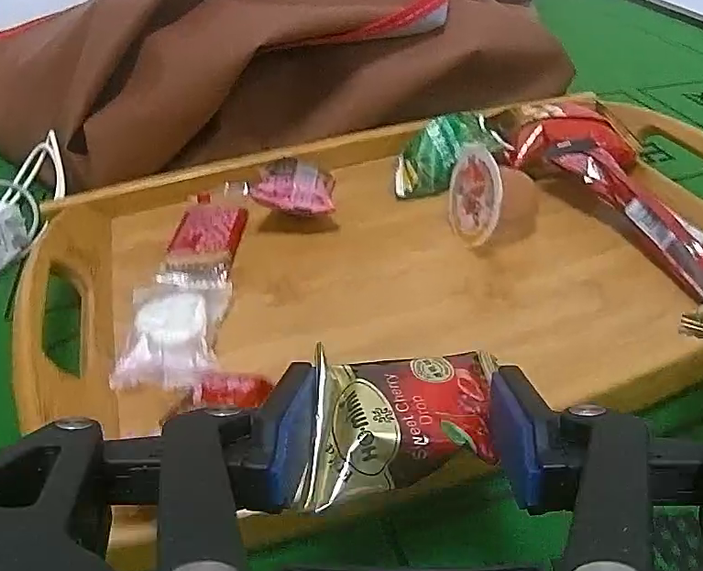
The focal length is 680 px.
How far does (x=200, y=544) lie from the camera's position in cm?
7.0

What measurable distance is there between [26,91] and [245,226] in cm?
26.0

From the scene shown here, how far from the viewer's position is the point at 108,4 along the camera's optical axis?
1.334 feet

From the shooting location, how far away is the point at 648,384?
232 millimetres

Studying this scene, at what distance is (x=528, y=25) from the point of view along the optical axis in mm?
441

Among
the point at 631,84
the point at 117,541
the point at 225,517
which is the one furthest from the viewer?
the point at 631,84

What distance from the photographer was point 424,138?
0.390 meters

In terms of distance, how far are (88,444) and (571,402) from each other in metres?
0.170

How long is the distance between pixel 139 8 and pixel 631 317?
0.340 m

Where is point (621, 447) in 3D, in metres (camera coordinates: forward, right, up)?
(0.090, 0.038, -0.024)

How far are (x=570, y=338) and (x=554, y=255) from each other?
63 mm

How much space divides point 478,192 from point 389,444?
7.90 inches

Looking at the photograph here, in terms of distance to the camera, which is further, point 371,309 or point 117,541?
point 371,309

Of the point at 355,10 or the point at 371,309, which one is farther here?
the point at 355,10

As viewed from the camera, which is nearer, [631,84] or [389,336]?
[389,336]

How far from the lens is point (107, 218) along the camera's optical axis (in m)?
0.391

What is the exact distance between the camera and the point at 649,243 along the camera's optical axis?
0.308 meters

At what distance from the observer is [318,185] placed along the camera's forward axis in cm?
35.9

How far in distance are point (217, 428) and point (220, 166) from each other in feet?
1.039

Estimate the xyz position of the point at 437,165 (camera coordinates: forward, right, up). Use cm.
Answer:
(38.1, 4.8, 6.8)

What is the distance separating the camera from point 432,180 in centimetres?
38.1

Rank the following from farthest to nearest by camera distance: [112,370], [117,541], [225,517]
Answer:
1. [112,370]
2. [117,541]
3. [225,517]

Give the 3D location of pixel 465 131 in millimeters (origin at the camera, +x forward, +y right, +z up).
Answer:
(380, 65, 88)
